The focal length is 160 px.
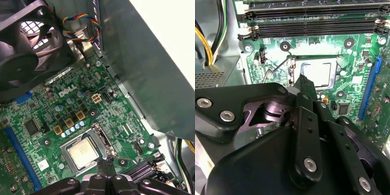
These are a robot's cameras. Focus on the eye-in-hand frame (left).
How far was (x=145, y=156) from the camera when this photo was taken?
0.211 metres

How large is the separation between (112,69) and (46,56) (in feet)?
0.326

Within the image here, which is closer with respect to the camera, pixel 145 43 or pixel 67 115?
pixel 145 43

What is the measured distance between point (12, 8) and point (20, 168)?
18.2 cm

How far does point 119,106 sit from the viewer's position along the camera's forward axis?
22.1 cm

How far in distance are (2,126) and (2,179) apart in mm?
73

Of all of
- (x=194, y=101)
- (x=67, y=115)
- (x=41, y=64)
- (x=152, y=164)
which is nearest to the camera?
(x=194, y=101)

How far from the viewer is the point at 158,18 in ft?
0.275

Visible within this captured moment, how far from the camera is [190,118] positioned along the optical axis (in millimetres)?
98

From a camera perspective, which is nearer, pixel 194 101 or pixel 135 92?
pixel 194 101

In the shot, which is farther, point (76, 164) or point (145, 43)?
point (76, 164)

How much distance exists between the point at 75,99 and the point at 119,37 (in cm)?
11.4

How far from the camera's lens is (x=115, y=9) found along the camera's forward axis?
10.8cm

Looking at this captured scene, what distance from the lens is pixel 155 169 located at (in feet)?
0.654

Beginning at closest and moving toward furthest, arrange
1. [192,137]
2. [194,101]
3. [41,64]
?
[194,101] → [192,137] → [41,64]

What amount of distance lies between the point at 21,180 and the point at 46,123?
0.245 ft

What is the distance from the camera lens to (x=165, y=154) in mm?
218

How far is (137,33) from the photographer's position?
10.0cm

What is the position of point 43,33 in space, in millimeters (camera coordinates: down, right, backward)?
(-48, -41, -121)

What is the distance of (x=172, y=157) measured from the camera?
216 millimetres

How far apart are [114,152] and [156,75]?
13.4cm

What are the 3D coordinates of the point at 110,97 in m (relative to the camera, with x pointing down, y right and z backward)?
(0.000, 0.018, -0.222)

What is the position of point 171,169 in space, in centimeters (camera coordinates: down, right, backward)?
(9.4, 9.6, -20.7)
